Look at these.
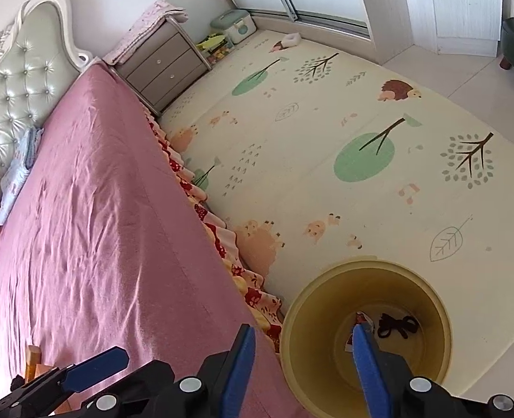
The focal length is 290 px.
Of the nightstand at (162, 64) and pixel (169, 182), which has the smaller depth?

pixel (169, 182)

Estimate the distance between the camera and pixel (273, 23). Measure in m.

1.463

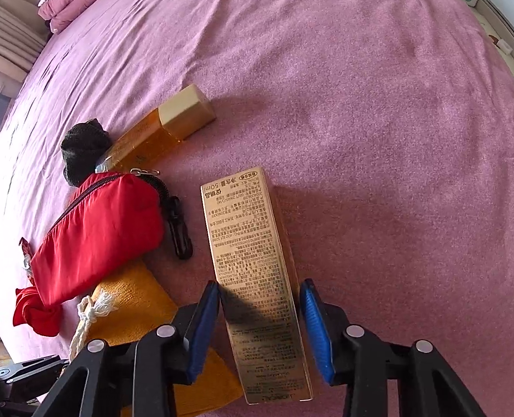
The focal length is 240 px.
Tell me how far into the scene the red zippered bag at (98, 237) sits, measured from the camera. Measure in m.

0.137

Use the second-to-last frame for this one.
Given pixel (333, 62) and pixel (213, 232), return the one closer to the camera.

pixel (213, 232)

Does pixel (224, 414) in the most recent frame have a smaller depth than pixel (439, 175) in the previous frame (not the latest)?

yes

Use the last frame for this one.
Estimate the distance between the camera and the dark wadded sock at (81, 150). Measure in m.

0.186

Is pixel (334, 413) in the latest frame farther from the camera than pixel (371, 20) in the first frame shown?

no

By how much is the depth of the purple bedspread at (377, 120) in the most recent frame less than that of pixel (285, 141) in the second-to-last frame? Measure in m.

0.889

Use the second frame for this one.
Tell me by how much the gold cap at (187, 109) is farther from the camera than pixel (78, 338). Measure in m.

0.062

